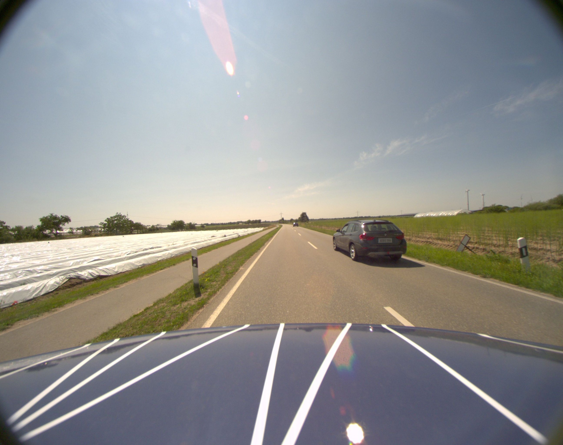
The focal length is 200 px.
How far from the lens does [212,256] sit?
12782 mm

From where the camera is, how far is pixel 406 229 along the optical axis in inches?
208

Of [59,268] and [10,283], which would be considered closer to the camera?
[10,283]

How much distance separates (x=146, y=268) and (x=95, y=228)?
258 ft

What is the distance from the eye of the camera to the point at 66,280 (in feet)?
25.5

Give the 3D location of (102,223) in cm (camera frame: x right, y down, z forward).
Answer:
(-6711, -59, 7373)

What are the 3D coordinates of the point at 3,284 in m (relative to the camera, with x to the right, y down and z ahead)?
(-12.46, 2.64, 8.83)

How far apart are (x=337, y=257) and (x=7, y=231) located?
74.7 metres

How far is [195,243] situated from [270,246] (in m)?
12.1

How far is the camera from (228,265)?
8.35 m

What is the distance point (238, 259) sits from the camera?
31.7 ft

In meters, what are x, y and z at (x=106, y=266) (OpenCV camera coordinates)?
(-10.01, 2.37, 11.21)

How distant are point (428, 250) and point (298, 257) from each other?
533cm

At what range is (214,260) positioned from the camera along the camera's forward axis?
36.2 feet

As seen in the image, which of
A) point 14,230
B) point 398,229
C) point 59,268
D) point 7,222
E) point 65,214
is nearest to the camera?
point 398,229

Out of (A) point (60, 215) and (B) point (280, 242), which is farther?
(A) point (60, 215)

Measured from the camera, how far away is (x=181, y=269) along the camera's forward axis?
9.47 meters

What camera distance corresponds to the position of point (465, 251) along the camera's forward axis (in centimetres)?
878

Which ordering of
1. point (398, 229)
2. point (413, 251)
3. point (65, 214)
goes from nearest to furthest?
point (413, 251) → point (398, 229) → point (65, 214)

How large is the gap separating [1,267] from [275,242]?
716 inches

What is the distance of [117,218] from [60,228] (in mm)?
18341

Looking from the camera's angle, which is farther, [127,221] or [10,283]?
[127,221]

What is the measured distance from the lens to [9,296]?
6187 mm
